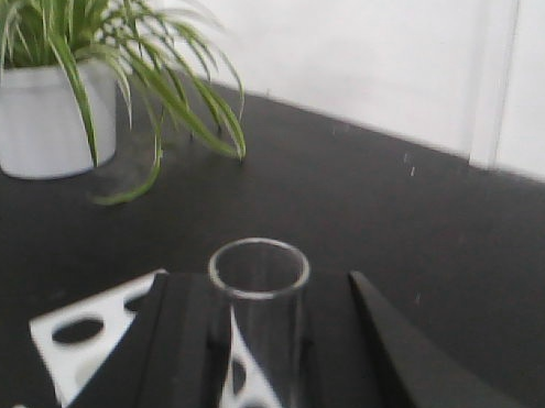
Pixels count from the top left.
**Question:** Report the depth value at the surface at <200, 204>. Report lengths in centimeters.
**Answer:** 57.0 cm or so.

**Question:** what depth is the surface at <101, 154> at
Report lengths in centimeters.
**Answer:** Roughly 66.4 cm from the viewpoint.

**Question:** Estimate depth: the surface at <449, 14>. Report lengths in centimeters.
**Answer:** 63.4 cm from the camera.

**Question:** What distance separates the surface at <88, 17> from the camera in centimeters?
**Answer:** It's 57.5 cm away.

